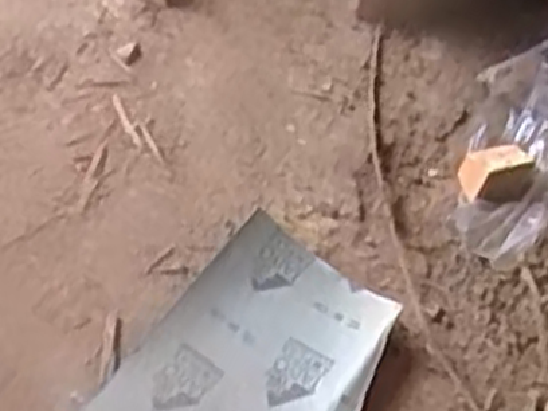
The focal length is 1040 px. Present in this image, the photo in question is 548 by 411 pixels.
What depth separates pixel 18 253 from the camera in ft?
2.218

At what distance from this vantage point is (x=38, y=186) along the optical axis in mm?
710

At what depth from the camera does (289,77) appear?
79.3 centimetres

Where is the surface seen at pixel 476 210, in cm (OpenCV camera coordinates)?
(14.2, 0.3, 73.3)

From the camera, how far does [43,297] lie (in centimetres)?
65.8

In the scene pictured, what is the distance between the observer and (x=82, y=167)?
28.36 inches

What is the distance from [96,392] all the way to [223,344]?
80 mm

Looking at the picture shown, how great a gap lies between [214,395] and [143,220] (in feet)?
0.446

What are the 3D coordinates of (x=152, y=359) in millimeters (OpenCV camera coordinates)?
(-73, 91, 628)

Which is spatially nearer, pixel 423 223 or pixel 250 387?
pixel 250 387

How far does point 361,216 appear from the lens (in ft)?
2.366

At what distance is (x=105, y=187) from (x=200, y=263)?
89 mm

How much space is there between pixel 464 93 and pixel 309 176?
15.7 cm

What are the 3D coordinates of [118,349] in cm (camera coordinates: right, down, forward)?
(-9.3, 8.6, 63.2)

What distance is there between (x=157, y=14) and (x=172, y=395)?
33.1 cm

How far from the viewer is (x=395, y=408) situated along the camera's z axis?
637 mm

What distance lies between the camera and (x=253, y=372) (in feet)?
2.065

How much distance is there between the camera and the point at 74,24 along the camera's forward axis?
808mm

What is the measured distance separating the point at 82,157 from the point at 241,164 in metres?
0.111
